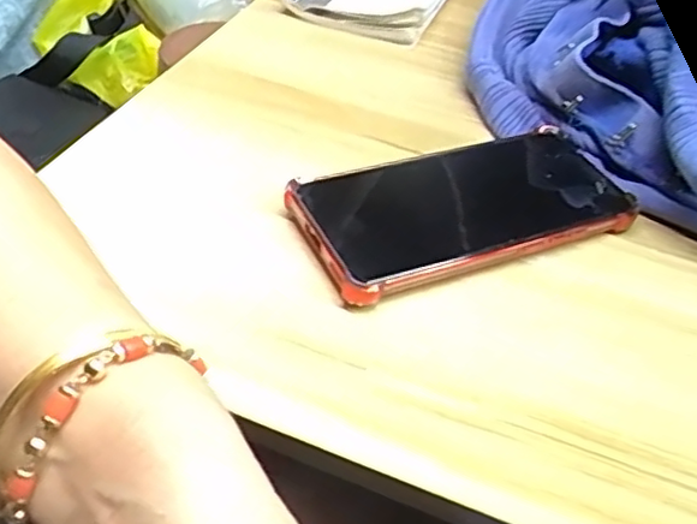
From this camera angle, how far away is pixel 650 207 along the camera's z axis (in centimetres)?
39.0

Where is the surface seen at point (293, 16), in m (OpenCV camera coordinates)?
(-0.038, -0.172, 0.517)

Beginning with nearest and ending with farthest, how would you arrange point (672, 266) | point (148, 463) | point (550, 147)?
point (148, 463) → point (672, 266) → point (550, 147)

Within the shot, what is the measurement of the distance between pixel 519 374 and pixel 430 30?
0.308m

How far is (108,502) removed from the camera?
0.178m

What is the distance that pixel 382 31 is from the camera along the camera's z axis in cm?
50.6

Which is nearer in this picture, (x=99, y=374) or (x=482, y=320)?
(x=99, y=374)

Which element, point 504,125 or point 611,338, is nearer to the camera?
point 611,338

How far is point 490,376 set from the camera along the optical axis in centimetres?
30.0

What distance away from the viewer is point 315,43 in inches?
20.13

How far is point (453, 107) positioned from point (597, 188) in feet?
0.328

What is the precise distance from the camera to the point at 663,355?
12.43 inches

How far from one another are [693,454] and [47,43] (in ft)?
2.020

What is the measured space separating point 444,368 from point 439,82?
0.772ft

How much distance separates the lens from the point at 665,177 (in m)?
0.388

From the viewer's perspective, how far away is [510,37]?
0.461 meters

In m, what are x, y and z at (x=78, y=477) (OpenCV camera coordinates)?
(-0.068, 0.055, 0.187)

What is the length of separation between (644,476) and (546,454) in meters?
0.036

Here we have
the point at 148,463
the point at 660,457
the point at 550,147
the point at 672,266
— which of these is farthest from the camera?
the point at 550,147

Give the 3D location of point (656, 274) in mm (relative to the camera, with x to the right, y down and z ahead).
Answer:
(151, 6, 361)

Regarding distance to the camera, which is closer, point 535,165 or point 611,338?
point 611,338

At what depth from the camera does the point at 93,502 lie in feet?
0.596

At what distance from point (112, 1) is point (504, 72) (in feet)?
1.314
